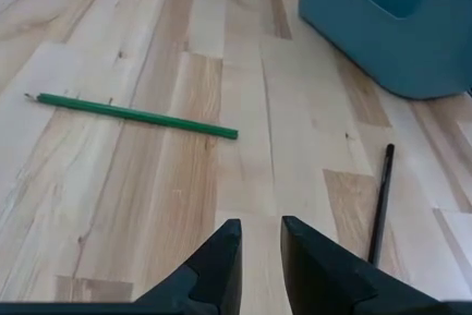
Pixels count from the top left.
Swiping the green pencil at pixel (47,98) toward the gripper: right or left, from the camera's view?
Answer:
right
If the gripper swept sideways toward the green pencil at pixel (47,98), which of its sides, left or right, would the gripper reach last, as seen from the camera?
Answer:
left
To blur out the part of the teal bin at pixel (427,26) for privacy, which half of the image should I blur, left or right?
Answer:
right
